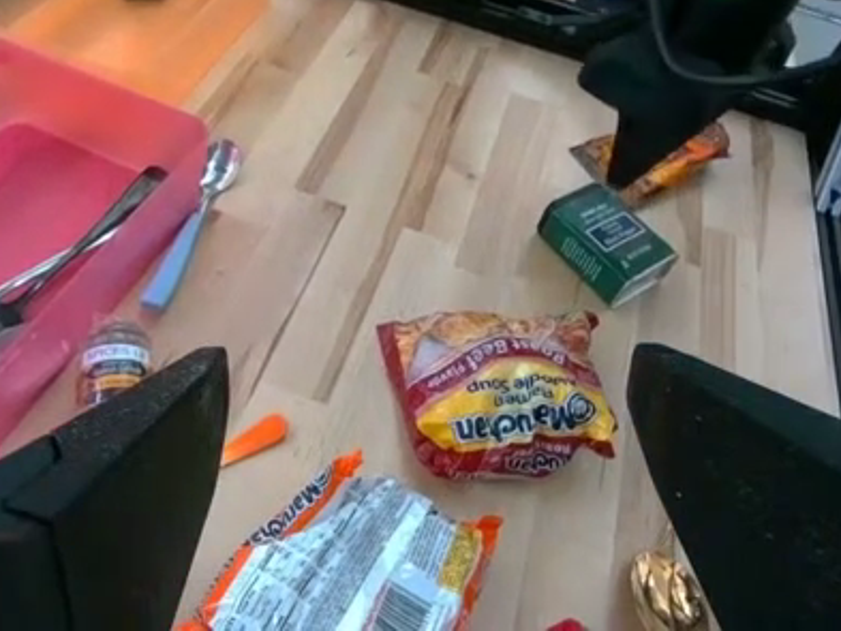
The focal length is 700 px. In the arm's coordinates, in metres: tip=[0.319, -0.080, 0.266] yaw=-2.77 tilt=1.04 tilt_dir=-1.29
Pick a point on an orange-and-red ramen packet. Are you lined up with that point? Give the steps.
Orange-and-red ramen packet: pixel (493, 373)
Going straight down, the gripper lands: below the image
Offset right in the image ~ 0.098 m
Offset up in the image ~ 0.141 m
Image right, in the arm's axes = (cos(yaw), sin(yaw)) = (cos(-2.77), sin(-2.77)) = (-0.932, -0.363)
Image up, in the arm's axes = (-sin(yaw), cos(yaw)) = (0.363, -0.932)
Move = offset right * image right + offset up * image up = 0.098 * (-0.932, -0.363) + 0.141 * (0.363, -0.932) = (-0.040, -0.167) m
Target = tip + move = (0.319, -0.080) + (-0.040, -0.167) = (0.279, -0.247) m
Distance to move = sqrt((-0.040)**2 + (-0.167)**2) = 0.172 m
Lined up (within 0.02 m)? 0.172 >= 0.02, so no
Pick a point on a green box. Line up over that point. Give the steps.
Green box: pixel (621, 257)
Going straight down, the gripper lands: below the image
Offset right in the image ~ 0.204 m
Offset up in the image ~ 0.242 m
Image right, in the arm's axes = (cos(yaw), sin(yaw)) = (cos(-2.77), sin(-2.77)) = (-0.932, -0.363)
Image up, in the arm's axes = (-sin(yaw), cos(yaw)) = (0.363, -0.932)
Move = offset right * image right + offset up * image up = 0.204 * (-0.932, -0.363) + 0.242 * (0.363, -0.932) = (-0.102, -0.300) m
Target = tip + move = (0.319, -0.080) + (-0.102, -0.300) = (0.217, -0.380) m
Distance to move = sqrt((-0.102)**2 + (-0.300)**2) = 0.317 m
Lined up before moving (within 0.02 m)? 0.317 >= 0.02, so no
